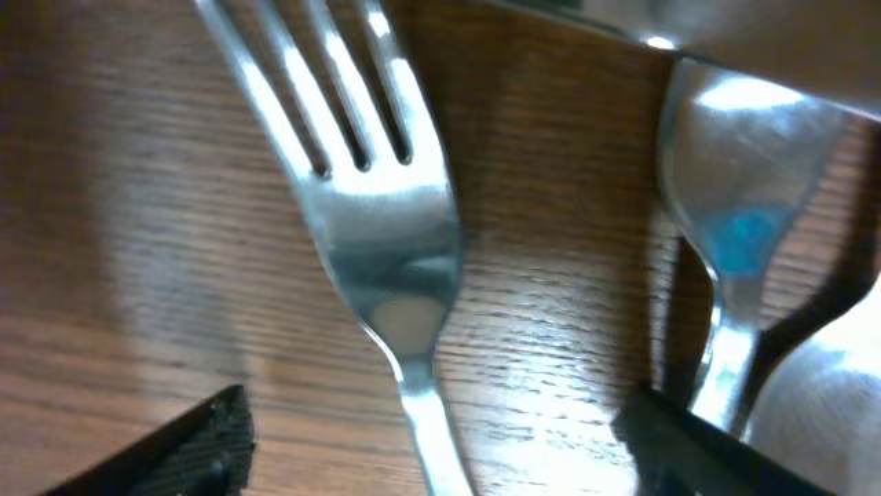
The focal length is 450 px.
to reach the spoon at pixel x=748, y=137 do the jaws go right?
Yes.
